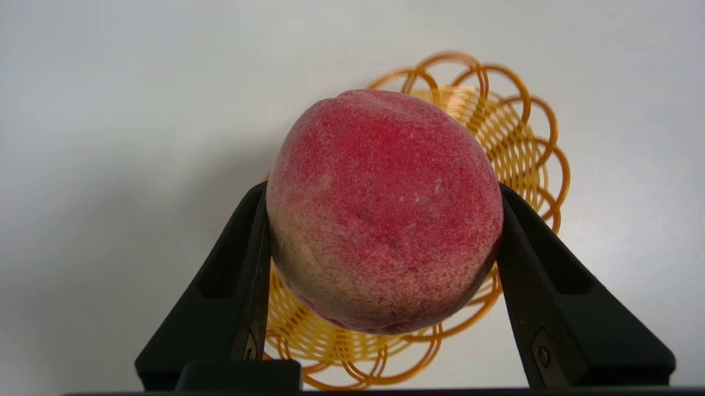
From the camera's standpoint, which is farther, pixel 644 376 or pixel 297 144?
pixel 297 144

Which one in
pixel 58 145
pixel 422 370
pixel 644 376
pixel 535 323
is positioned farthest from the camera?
pixel 58 145

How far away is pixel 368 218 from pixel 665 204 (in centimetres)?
23.8

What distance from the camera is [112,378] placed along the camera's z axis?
0.730 ft

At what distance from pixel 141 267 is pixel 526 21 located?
302 millimetres

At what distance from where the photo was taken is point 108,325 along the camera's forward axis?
8.85 inches

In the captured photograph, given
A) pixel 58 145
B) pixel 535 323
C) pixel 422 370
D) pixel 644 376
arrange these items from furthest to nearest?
pixel 58 145
pixel 422 370
pixel 535 323
pixel 644 376

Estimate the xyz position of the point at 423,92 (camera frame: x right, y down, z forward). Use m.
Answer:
(0.041, -0.061, 0.200)

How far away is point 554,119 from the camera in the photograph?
22.7cm

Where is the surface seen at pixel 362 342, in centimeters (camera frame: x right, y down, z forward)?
(0.5, 7.4, 18.4)

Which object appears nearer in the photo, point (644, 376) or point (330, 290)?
point (644, 376)

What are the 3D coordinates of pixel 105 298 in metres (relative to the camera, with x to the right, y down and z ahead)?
(-0.159, 0.063, 0.226)

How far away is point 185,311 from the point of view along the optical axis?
0.242ft

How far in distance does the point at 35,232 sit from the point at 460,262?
27.6 centimetres

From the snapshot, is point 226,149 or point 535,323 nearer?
point 535,323

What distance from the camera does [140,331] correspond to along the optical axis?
0.733 feet

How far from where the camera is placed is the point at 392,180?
0.089 m

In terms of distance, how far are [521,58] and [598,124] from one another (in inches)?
2.58

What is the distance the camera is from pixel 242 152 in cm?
23.4

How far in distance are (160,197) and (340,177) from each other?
0.616ft

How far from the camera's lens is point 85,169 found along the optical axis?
23.5cm

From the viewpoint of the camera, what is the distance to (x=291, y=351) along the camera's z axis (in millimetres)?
181

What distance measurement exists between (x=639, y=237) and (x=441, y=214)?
0.683ft
